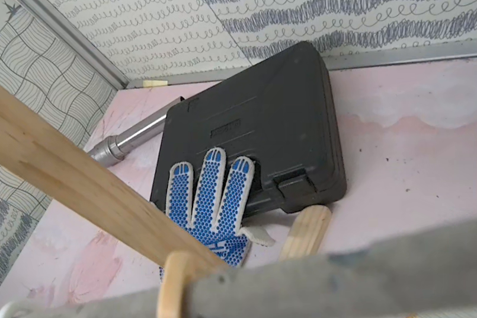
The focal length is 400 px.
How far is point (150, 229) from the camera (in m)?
0.250
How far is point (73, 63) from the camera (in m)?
0.876
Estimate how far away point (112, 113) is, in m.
0.852
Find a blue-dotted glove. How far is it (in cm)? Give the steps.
Pixel: (213, 219)
Edges: (166, 204), (244, 208)
Apparent size = √((244 - 166)² + (208 - 204)²) = 78 px
True size ≈ 8.9 cm
Depth = focal length × true size / apparent size = 400 × 8.9 / 78 = 45.6 cm
